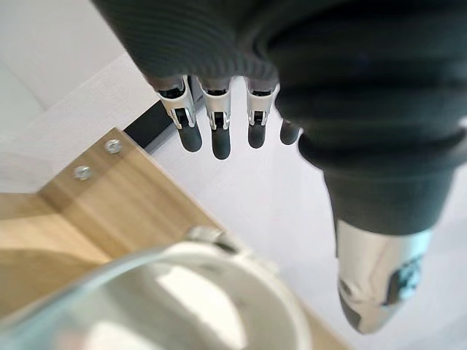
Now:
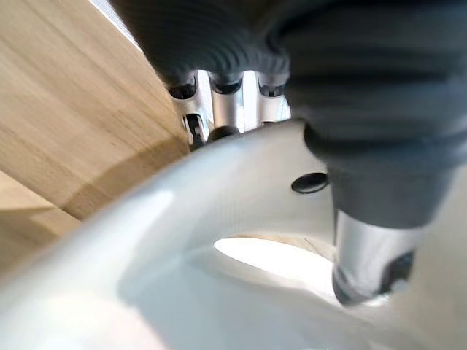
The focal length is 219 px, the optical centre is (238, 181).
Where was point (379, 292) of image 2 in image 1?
on the gripper
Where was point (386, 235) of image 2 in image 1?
on the gripper
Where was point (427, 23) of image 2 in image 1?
on the gripper
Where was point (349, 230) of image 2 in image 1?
on the gripper
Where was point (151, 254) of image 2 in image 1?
out of view
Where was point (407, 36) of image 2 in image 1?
on the gripper
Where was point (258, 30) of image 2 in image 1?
on the gripper
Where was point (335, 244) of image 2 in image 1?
on the gripper
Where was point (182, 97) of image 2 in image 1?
on the gripper
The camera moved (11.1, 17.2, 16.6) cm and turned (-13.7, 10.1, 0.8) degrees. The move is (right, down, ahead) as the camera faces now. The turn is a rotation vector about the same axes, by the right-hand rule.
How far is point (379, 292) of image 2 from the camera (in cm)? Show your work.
Same point in image 1: it moves with the camera, so can't triangulate
Depth by eye: about 8.0 cm
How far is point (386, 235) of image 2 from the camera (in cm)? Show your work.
Same point in image 1: it moves with the camera, so can't triangulate
Depth by eye: about 6.8 cm
